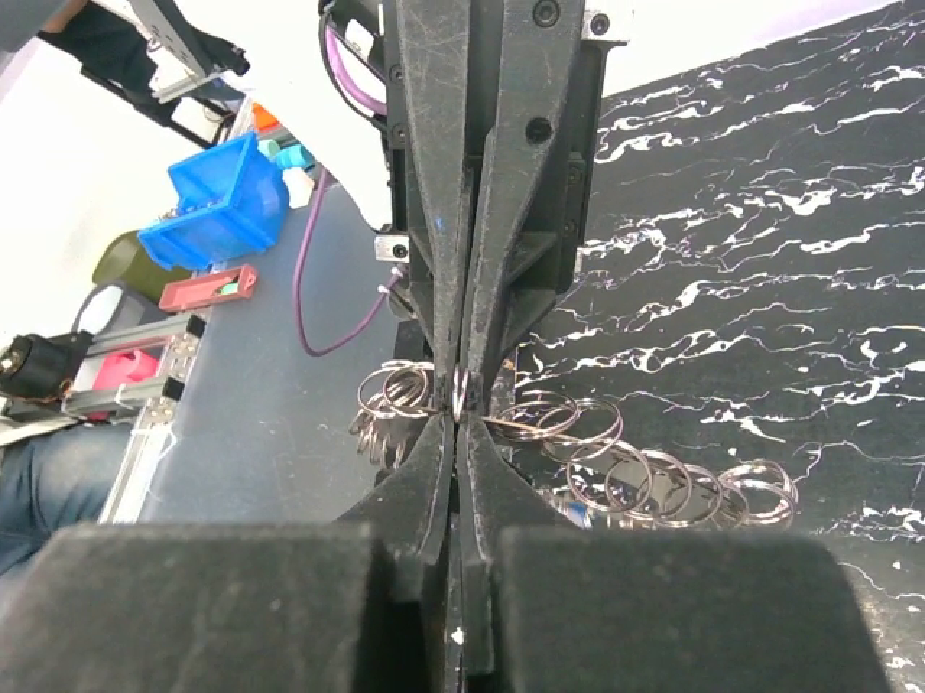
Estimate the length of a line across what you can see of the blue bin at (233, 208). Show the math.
True size ~ 24.8 cm
Opposite edges: (139, 238), (283, 181)
Apparent size = sqrt((283 - 139)**2 + (238 - 181)**2) = 155 px
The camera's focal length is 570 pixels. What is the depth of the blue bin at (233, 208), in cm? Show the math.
Depth = focal length * true size / apparent size = 570 * 24.8 / 155 = 91.2 cm
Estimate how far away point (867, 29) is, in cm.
58.7
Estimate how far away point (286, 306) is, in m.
0.822
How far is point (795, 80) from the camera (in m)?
0.598
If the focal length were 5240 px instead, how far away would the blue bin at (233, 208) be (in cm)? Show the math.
Depth = focal length * true size / apparent size = 5240 * 24.8 / 155 = 838.4 cm
